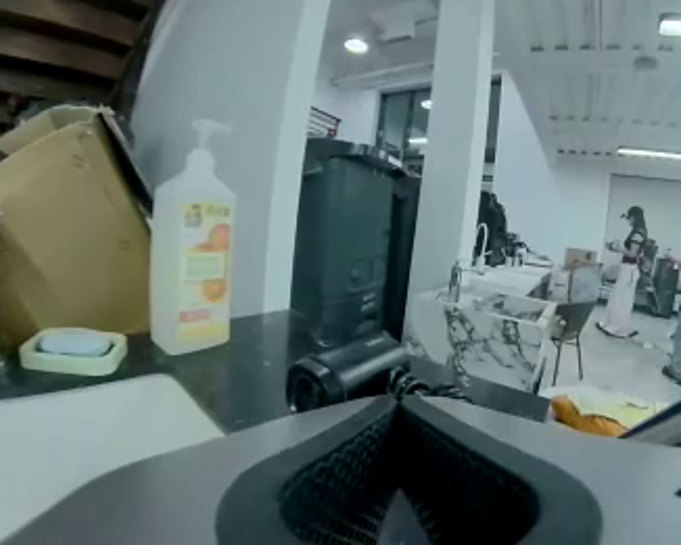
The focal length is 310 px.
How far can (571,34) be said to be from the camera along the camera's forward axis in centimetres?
180.5

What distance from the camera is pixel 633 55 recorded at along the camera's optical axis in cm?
165.9

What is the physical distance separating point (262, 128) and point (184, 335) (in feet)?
2.216

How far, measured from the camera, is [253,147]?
0.893 metres

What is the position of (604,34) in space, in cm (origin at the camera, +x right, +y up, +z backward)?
(215.7, 199.0, -162.6)

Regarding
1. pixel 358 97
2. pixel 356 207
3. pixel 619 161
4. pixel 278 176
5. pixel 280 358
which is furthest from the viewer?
pixel 358 97

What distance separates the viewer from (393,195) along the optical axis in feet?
4.899

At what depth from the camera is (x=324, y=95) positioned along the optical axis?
5.009 meters

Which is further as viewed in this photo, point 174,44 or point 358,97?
point 358,97

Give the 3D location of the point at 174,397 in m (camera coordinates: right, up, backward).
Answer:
(-0.181, -0.136, -0.325)

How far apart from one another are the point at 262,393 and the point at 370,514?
0.938 feet

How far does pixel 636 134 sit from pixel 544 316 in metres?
4.390

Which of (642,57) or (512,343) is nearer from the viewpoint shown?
(512,343)

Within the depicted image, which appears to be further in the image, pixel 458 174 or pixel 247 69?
pixel 458 174

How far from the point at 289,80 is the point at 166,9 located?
5.756 ft

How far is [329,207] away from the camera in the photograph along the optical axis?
108.4 centimetres

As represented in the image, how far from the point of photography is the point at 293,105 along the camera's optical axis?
2.678ft

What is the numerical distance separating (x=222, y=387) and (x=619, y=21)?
325.1 centimetres

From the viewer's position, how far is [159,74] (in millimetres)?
1556

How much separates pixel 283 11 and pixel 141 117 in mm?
1448

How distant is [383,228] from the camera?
1.356 metres

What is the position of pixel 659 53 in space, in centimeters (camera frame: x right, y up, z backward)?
(271.4, 188.5, -149.5)

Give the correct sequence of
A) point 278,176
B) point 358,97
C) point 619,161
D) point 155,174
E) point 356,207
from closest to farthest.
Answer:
point 278,176, point 356,207, point 155,174, point 619,161, point 358,97
